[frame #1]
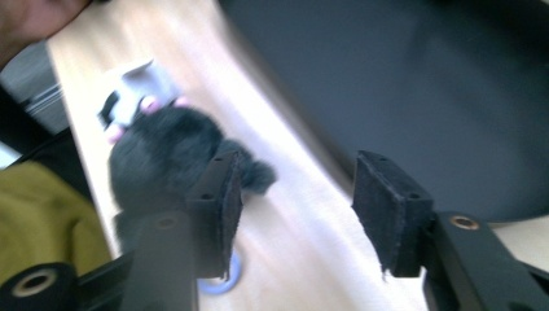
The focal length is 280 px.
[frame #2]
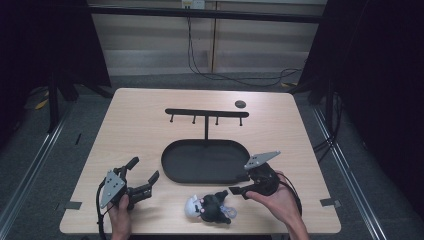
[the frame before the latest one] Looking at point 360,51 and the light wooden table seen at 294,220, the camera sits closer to the light wooden table seen at 294,220.
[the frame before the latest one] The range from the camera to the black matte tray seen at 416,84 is 188 millimeters.
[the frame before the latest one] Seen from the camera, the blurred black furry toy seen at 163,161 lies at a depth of 143 millimeters.
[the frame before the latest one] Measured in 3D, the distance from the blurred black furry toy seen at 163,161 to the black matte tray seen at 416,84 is 166 millimeters.
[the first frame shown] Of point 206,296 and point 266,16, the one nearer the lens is point 206,296.
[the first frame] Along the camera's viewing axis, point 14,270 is 223 millimeters out.
